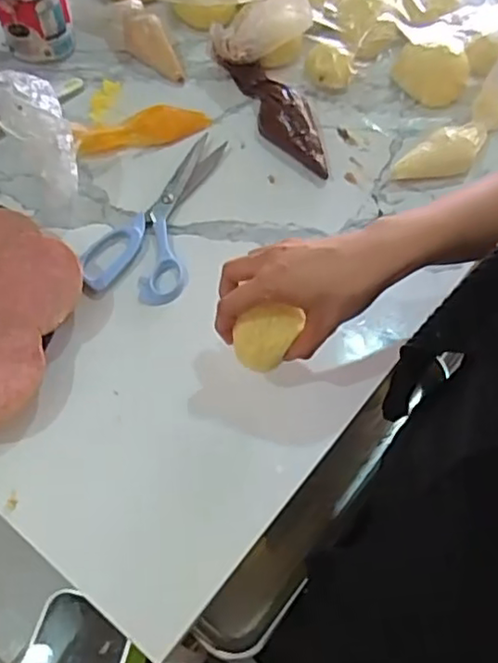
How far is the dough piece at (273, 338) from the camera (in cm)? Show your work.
Edges: (232, 329), (303, 329)
Real size parallel to the image plane ≈ 5.2 cm
Size in pixels = 303 - 232 = 71 px
Focal length ≈ 630 px
Distance = focal length * real size / size in pixels = 630 * 5.2 / 71 = 46.1 cm
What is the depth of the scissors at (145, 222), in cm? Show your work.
Edges: (227, 144), (84, 287)
Real size parallel to the image plane ≈ 18.5 cm
Size in pixels = sqrt((227 - 84)^2 + (287 - 144)^2) = 202 px
Distance = focal length * real size / size in pixels = 630 * 18.5 / 202 = 57.7 cm
